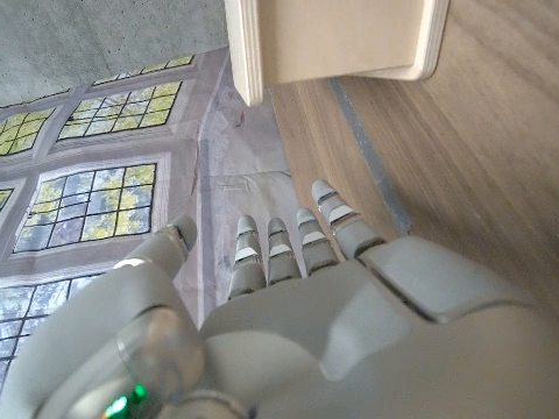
Ranking the point at [188, 150] and the box at [333, 42] by distance from the camera, which comes out farther? -> It would be the point at [188, 150].
Which object has the greater depth, the point at [420, 63] or the point at [529, 49]? -> The point at [420, 63] lies farther out.
Let me check the distance from the box at [333, 42] to the point at [141, 41]. -> Close to 93.2 centimetres.
